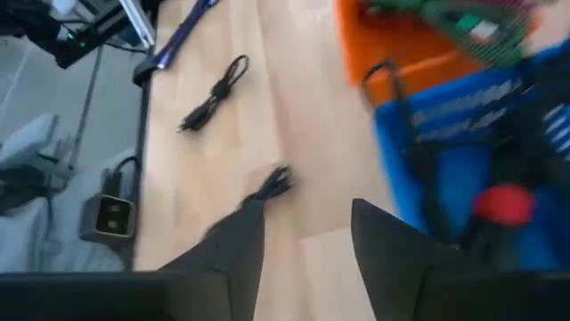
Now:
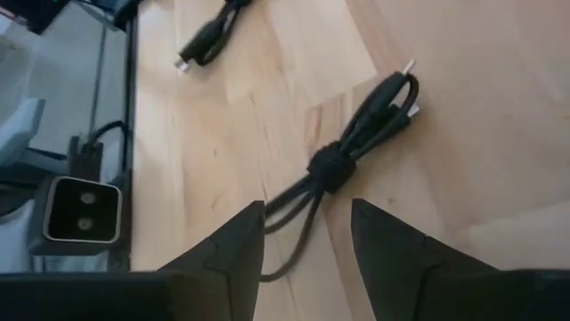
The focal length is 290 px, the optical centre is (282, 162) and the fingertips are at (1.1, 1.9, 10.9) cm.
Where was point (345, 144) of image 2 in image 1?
[258, 194]
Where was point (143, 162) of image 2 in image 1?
[150, 188]
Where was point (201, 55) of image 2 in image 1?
[193, 126]
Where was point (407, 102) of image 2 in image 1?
[287, 178]
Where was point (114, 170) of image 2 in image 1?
[128, 190]
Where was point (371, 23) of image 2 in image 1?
[282, 131]
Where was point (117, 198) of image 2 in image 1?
[131, 209]
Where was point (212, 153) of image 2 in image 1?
[194, 189]
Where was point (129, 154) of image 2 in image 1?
[137, 180]
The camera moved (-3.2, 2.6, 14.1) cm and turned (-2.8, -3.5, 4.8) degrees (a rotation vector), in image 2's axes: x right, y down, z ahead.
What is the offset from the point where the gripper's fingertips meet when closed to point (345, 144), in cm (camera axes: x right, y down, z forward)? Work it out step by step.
Match in image 1: (258, 194)
Lens distortion: small
With the camera's turn undone = (258, 194) rotated by (2.8, 3.5, -4.8) degrees = (278, 181)
Shift in x = 278 - 345 = -67 px
Pixels from centre = 278 - 282 = -4 px
Depth = (focal length * move right - pixels from centre * move ahead) / shift = (290 * (-3.2) - (-4) * 14.1) / (-67) = (-928 - (-56.4)) / (-67) = -871.6 / (-67) = 13.0 cm
Right of the camera = (x - centre x) * depth / focal length = (345 - 282) * 13.0 / 290 = 2.8 cm
Down from the camera = (y - centre y) * depth / focal length = (144 - 162) * 13.0 / 290 = -0.8 cm
From the fingertips = (right, down, depth) - fingertips = (2.8, -0.8, 13.0) - (1.1, 1.9, 10.9) = (1.7, -2.7, 2.1) cm
Would closing now pinch that exact spot? no
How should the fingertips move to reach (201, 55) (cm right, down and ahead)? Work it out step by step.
Match in image 1: (193, 126)
Lens distortion: small
With the camera's turn undone = (193, 126) rotated by (2.8, 3.5, -4.8) degrees = (208, 119)
Shift in y = 119 - 55 = 64 px
Pixels from centre = 119 - 162 = -43 px
Depth = (focal length * move down - pixels from centre * move ahead) / shift = (290 * 2.6 - (-43) * 14.1) / 64 = (754 - (-606.3)) / 64 = 1360.3 / 64 = 21.3 cm
Right of the camera = (x - centre x) * depth / focal length = (201 - 282) * 21.3 / 290 = -5.9 cm
Down from the camera = (y - centre y) * depth / focal length = (55 - 162) * 21.3 / 290 = -7.9 cm
From the fingertips = (right, down, depth) - fingertips = (-5.9, -7.9, 21.3) - (1.1, 1.9, 10.9) = (-7.0, -9.8, 10.4) cm
Would closing now pinch that exact spot? no
